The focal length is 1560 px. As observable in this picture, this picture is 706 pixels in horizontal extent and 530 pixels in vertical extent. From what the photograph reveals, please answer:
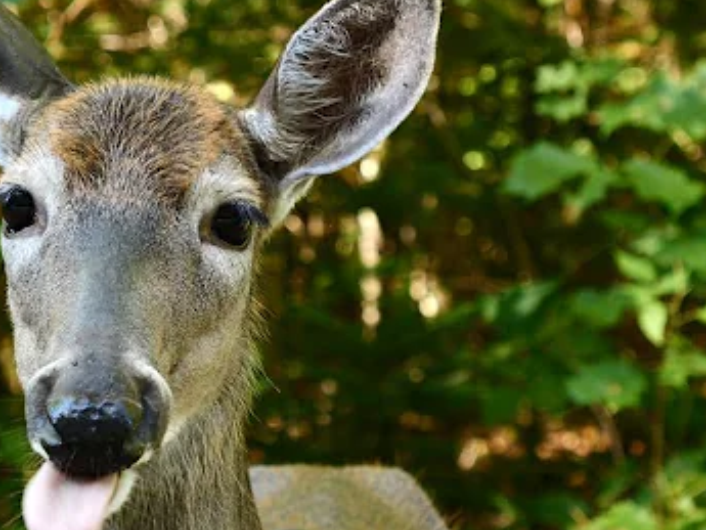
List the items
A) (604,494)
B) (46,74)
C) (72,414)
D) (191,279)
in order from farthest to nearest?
1. (604,494)
2. (46,74)
3. (191,279)
4. (72,414)

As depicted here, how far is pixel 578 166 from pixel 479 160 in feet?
7.39

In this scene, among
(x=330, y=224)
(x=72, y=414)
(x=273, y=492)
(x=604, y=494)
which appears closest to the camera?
(x=72, y=414)

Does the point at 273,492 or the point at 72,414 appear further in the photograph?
the point at 273,492

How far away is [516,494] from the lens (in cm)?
711

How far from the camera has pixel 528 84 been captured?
7.25 metres

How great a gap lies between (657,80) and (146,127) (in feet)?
8.79

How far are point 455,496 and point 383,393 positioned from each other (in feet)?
2.39

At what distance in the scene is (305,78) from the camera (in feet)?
10.9

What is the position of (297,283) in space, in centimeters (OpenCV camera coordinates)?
(-28, 9, 792)

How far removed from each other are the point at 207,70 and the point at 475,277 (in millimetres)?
1963

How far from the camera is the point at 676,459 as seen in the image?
226 inches

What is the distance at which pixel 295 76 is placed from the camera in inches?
131

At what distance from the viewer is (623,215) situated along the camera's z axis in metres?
5.51

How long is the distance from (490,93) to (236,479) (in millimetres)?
4488

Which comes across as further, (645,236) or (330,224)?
(330,224)

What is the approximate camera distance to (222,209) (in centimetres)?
311

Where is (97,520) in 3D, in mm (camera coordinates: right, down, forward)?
(-426, 427, 2588)

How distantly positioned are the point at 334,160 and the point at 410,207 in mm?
3551

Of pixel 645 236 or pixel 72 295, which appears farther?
pixel 645 236

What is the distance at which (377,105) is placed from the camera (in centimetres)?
333

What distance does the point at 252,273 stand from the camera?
3318mm

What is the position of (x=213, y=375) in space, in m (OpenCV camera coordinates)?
(-0.27, 0.22, 3.05)
